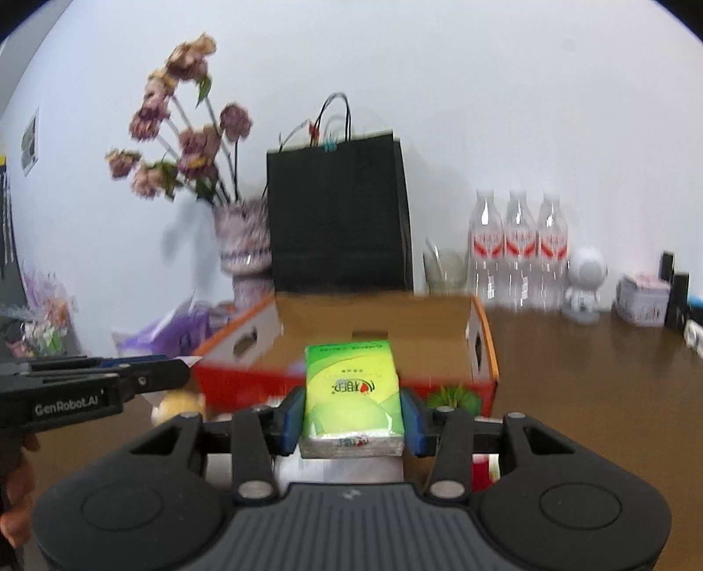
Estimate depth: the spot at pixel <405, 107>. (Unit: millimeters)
The spot at pixel <405, 107> sits about 522 millimeters away.
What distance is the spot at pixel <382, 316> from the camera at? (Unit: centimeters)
The depth is 50.2 centimeters.
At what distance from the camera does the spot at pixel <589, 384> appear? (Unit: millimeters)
Close to 328 millimeters.
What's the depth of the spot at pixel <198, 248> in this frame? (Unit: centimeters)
80.0 centimeters, roughly.
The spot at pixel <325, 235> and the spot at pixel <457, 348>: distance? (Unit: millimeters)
About 293 millimeters apart.
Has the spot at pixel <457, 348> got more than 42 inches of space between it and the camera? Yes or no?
no
